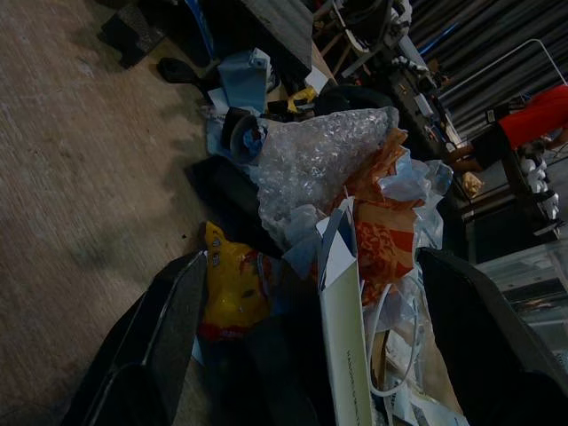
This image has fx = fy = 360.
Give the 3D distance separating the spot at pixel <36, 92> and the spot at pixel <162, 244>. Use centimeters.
roughly 10.0 centimeters
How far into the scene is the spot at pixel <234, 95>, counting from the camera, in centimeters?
roughly 32.4 centimeters
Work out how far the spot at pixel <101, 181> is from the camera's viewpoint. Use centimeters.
roughly 18.8 centimeters
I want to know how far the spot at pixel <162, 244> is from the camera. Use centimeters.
roughly 19.8 centimeters
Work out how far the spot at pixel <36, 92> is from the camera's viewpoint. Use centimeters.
roughly 18.3 centimeters
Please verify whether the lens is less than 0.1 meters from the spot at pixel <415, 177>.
no
